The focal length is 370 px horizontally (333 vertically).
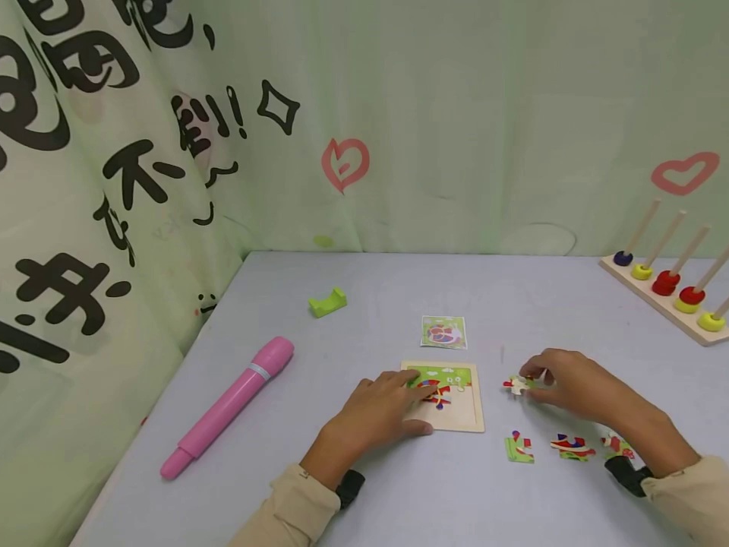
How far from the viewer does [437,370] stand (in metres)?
0.540

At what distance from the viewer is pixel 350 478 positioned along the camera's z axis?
416 millimetres

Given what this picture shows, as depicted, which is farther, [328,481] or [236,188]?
[236,188]

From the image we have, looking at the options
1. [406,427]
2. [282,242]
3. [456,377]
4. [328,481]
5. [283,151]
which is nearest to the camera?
[328,481]

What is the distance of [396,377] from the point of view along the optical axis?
1.573 ft

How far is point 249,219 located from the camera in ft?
2.437

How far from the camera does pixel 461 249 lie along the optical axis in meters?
0.727

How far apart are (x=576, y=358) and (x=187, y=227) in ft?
2.018

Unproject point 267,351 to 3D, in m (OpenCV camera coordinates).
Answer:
(-0.147, 0.132, 0.561)

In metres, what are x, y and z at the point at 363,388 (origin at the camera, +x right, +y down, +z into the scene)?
(-0.001, 0.164, 0.474)

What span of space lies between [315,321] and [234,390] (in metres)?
0.181

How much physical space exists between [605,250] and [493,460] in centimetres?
46.3

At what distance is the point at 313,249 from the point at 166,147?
33.7 cm

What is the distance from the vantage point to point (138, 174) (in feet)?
1.768

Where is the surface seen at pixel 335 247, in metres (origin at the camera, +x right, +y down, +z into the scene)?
(-0.060, -0.061, 0.768)

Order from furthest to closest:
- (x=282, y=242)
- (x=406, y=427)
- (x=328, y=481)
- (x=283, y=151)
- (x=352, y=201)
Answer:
1. (x=282, y=242)
2. (x=352, y=201)
3. (x=283, y=151)
4. (x=406, y=427)
5. (x=328, y=481)

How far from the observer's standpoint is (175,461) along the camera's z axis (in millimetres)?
456

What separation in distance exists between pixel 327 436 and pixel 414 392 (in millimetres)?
126

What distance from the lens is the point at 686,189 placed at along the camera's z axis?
560 mm

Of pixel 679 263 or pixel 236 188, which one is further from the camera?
pixel 236 188

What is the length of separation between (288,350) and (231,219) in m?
0.338

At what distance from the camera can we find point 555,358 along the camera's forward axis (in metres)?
0.441
